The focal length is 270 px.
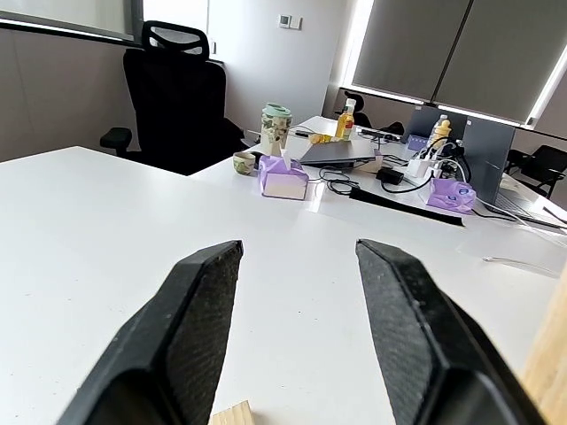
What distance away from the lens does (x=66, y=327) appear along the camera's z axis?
241 millimetres

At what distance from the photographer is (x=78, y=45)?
107.1 cm

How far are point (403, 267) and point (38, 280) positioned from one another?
0.361 meters

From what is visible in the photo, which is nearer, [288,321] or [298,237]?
[288,321]

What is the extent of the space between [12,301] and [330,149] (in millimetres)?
875

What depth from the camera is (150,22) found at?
1260mm

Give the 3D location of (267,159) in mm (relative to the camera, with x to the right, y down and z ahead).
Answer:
(-56, -158, 606)

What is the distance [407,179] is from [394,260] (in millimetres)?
905

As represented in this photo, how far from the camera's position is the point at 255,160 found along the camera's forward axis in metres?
0.702

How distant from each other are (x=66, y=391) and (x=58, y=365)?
2.7cm

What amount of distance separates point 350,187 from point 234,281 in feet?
2.188

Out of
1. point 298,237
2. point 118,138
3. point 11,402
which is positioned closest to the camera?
point 11,402

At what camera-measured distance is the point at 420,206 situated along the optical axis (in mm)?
710

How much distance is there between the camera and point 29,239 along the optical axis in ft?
1.068

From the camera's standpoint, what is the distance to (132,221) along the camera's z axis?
1.311ft

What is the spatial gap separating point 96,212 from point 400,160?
3.575ft

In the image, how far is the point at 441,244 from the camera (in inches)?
21.32

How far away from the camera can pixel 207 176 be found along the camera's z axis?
61.0 centimetres

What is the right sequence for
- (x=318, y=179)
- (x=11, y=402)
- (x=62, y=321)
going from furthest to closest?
(x=318, y=179) > (x=62, y=321) > (x=11, y=402)

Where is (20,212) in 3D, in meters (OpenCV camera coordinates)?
(-0.376, -0.025, 0.369)

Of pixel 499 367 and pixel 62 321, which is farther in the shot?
pixel 62 321

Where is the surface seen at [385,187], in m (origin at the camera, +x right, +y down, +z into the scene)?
(0.273, -0.126, 0.792)

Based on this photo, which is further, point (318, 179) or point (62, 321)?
point (318, 179)
